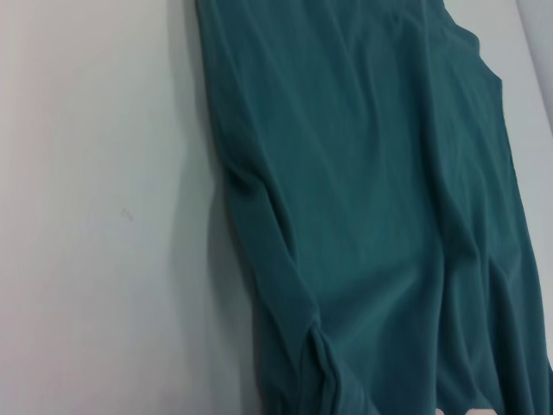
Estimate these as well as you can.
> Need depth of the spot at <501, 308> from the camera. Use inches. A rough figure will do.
Somewhere near 16 inches.
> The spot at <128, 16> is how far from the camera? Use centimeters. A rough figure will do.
About 22 centimeters from the camera.
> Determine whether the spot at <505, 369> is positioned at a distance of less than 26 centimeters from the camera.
no
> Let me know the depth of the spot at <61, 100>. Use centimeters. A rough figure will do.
It's 18 centimeters away.
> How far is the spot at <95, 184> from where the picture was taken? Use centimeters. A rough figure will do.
18 centimeters.
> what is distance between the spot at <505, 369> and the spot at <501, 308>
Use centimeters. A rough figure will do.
I get 5 centimeters.
